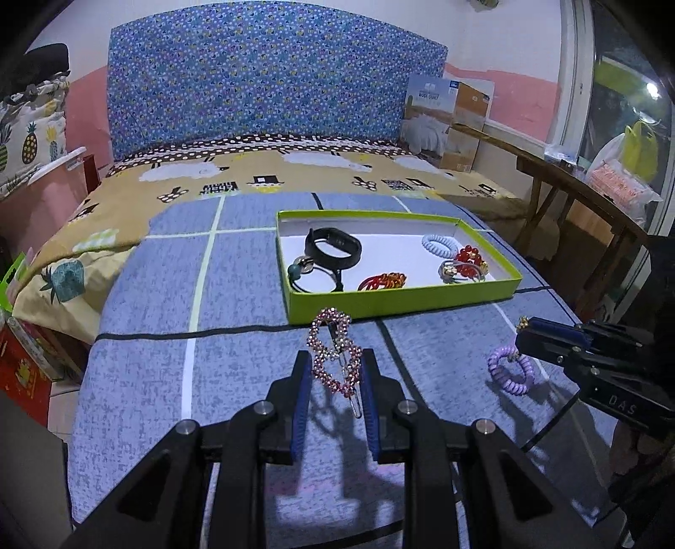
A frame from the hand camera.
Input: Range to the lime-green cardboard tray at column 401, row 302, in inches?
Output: Roughly 8.6 inches.
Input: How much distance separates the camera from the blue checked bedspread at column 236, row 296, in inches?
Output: Roughly 8.9 inches.
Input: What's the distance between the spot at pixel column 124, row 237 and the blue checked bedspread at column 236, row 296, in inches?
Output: Roughly 14.4 inches.
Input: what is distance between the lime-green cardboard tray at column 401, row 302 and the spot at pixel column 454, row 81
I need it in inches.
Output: Roughly 52.9 inches.
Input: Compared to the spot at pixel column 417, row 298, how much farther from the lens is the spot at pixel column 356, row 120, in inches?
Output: Roughly 41.1 inches.
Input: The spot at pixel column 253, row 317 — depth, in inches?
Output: Roughly 8.2 inches.
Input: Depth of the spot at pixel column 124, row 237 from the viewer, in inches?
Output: Roughly 14.7 inches.
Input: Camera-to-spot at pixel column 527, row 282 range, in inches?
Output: Roughly 12.3 inches.
